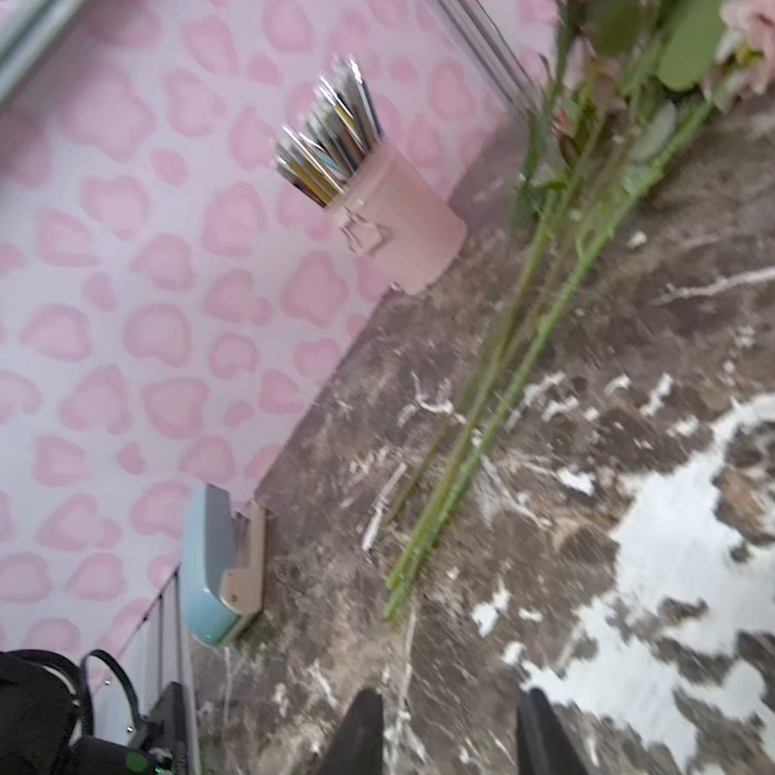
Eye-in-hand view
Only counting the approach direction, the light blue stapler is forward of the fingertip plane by 0.245 metres.
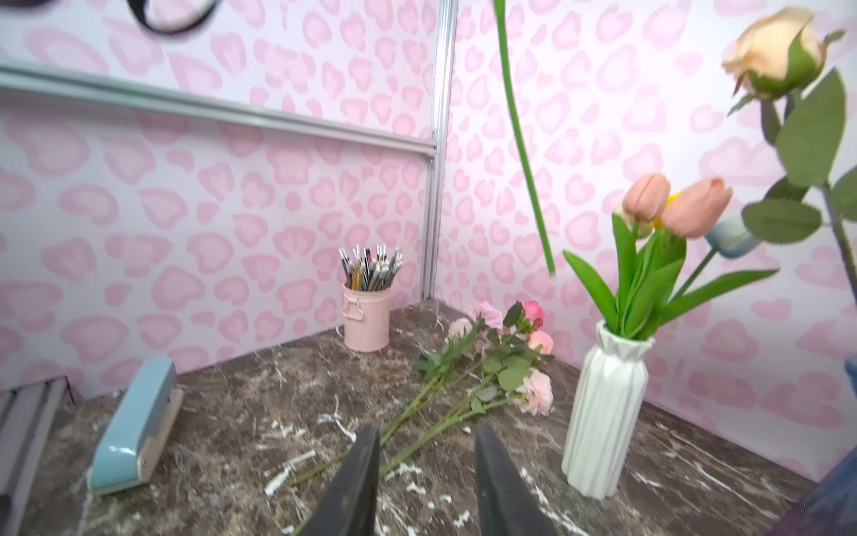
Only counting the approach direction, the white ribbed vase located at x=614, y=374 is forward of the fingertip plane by 0.167 metres.
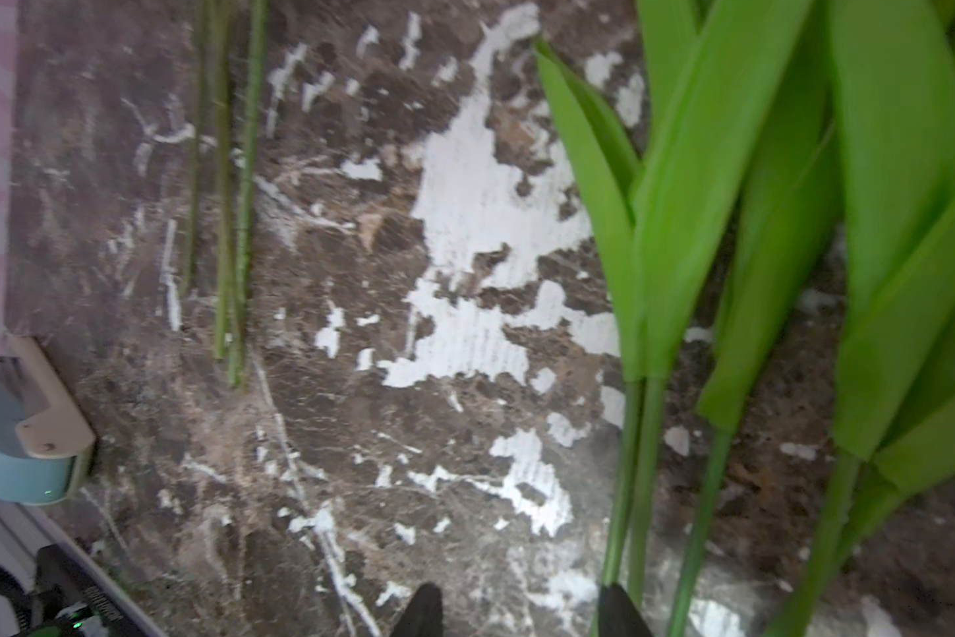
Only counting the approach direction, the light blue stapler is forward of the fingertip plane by 0.176 metres.
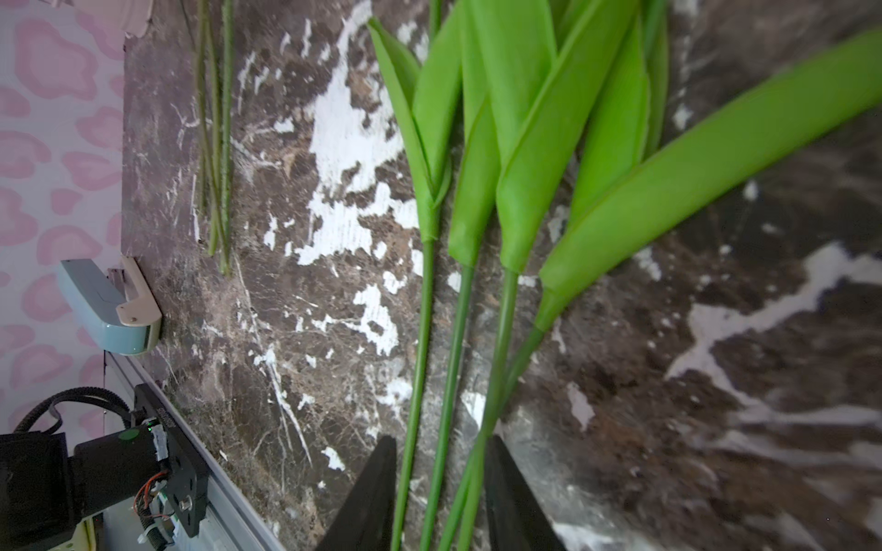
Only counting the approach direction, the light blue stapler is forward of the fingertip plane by 0.205 metres.
